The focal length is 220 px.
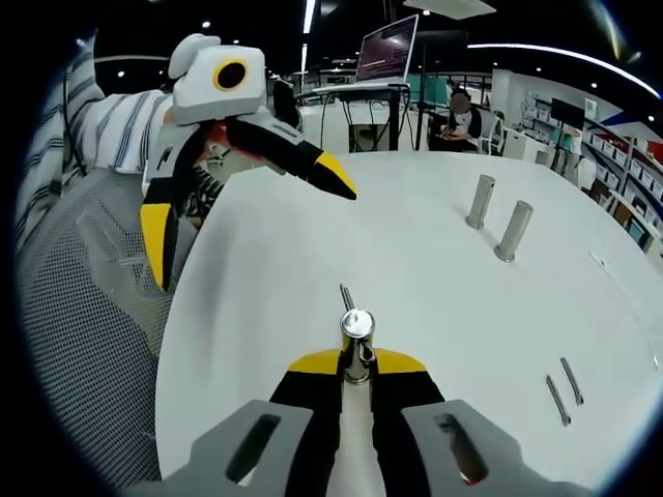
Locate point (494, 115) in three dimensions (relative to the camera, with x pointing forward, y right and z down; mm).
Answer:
(1897, 1894, -1759)

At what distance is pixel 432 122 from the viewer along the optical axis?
6.694 ft

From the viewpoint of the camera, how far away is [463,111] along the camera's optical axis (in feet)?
5.37

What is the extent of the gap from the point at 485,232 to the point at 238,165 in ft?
12.30

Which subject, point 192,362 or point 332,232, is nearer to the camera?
point 192,362

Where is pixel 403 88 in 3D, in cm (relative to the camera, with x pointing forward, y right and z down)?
(41.9, 14.3, -40.9)

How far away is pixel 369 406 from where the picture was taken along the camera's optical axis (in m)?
0.10

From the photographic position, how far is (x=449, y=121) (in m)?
1.89

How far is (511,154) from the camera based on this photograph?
2.24m

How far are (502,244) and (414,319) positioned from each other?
5.29 inches

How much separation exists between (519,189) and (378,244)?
380 mm

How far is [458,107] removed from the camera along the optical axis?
1617mm

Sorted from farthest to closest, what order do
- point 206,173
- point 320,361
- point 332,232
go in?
point 206,173 > point 332,232 > point 320,361

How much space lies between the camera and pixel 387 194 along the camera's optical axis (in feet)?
0.98

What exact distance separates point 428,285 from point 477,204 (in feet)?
0.43

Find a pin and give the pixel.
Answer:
(358, 342)

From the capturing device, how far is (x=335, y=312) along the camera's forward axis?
157 millimetres

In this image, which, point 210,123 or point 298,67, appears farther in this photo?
point 298,67
